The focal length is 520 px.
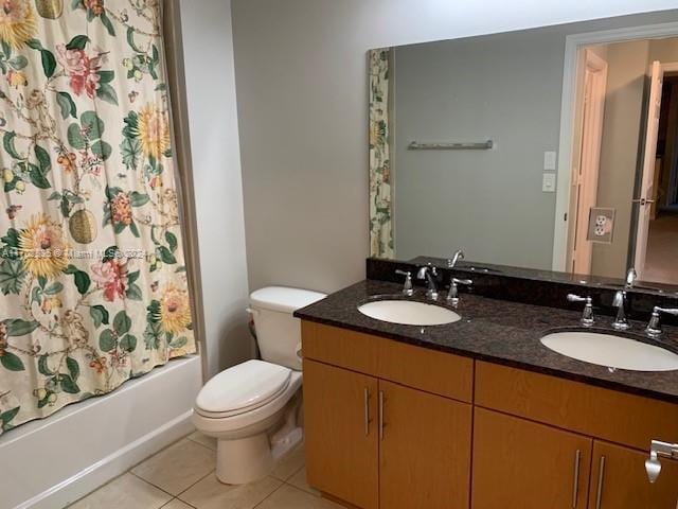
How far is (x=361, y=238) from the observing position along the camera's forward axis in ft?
8.02

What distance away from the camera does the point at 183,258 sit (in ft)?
8.41

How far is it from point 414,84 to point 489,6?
1.34 ft

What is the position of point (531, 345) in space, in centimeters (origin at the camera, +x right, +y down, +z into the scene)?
(60, 28, 161)

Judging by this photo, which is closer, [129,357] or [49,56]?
[49,56]

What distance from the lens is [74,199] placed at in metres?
2.08

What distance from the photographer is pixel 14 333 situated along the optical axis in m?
1.94

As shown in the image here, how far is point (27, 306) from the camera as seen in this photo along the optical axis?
77.4 inches

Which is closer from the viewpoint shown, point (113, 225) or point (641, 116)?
point (641, 116)

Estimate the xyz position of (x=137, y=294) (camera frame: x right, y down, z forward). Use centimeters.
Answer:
(-92, 18, 236)

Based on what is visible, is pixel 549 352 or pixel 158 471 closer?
pixel 549 352

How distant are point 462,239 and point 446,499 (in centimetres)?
101

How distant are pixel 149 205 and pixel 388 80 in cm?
121

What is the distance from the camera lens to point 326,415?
1983 mm

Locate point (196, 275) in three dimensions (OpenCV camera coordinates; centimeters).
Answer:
(-73, 11, 264)

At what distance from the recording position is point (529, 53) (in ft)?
6.30

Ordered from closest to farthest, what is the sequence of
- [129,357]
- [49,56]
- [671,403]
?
[671,403]
[49,56]
[129,357]

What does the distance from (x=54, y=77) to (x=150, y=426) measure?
1.60 meters

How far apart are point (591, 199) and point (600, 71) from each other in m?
0.45

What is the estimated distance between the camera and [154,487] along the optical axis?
227cm

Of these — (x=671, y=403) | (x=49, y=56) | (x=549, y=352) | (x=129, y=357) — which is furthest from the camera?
(x=129, y=357)

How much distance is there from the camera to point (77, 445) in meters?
2.19

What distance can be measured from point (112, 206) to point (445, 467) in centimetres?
168
